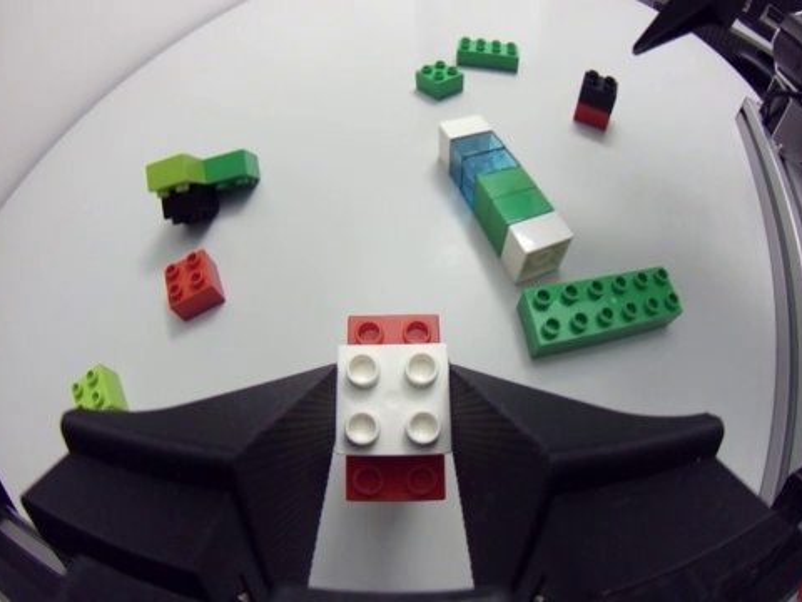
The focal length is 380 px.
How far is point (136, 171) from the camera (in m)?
0.306
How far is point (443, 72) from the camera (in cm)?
30.0
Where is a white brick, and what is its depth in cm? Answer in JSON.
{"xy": [395, 410], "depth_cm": 9.6}
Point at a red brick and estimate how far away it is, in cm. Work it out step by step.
Location: (393, 328)
Opposite edges: (348, 329), (438, 329)
Apparent span = 438 − 348 = 90 px
Physical span ≈ 3.0 cm
Distance = focal length × physical span ÷ apparent span = 380 × 3.0 ÷ 90 = 12.7 cm
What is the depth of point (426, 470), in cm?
10.0
